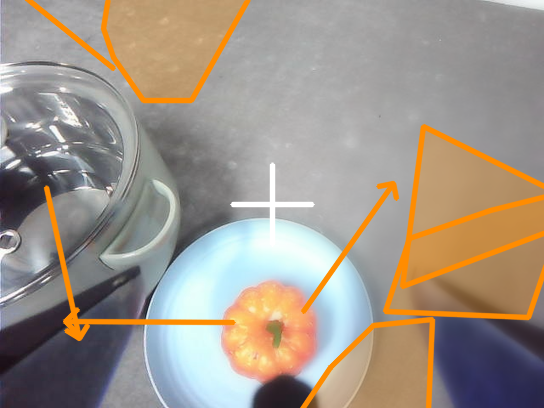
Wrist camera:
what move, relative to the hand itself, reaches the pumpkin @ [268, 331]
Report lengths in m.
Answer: Left by 0.008 metres, then down by 0.129 metres, then forward by 0.128 metres
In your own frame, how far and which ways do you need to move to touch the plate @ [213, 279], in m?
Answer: Left by 0.065 metres, then down by 0.137 metres, then forward by 0.213 metres
